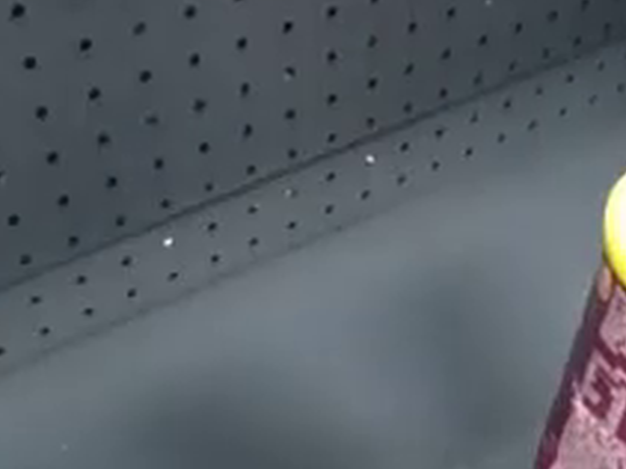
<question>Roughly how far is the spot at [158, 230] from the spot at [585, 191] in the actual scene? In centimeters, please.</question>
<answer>26.0</answer>
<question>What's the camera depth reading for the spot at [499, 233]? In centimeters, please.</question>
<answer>56.3</answer>
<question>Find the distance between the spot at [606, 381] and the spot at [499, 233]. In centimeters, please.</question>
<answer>28.8</answer>
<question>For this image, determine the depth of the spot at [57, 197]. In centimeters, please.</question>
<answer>45.4</answer>
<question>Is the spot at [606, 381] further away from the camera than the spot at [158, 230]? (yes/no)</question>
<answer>no</answer>
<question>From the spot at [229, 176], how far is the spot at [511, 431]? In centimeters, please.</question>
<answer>19.1</answer>
